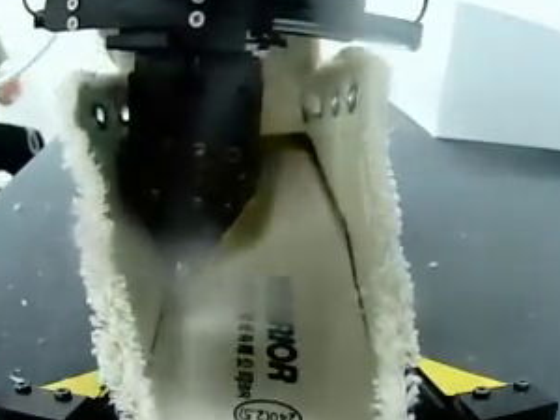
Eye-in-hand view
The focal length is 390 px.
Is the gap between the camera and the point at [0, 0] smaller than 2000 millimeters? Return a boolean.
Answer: true
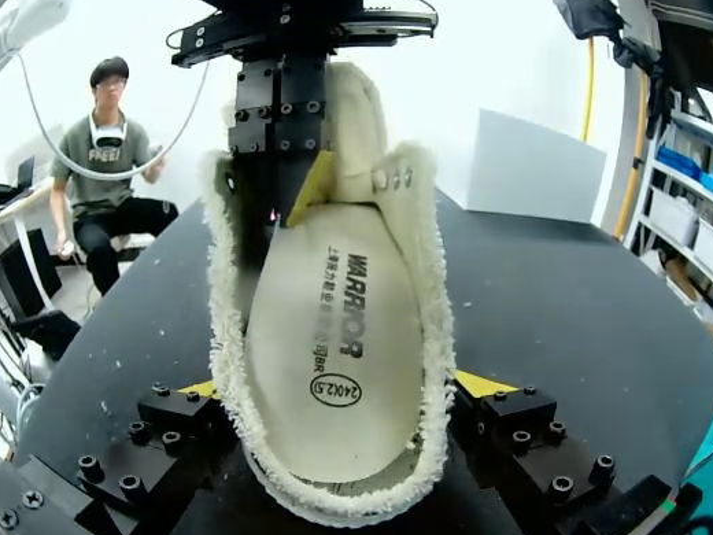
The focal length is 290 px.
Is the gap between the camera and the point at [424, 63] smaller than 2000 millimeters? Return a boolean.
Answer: true
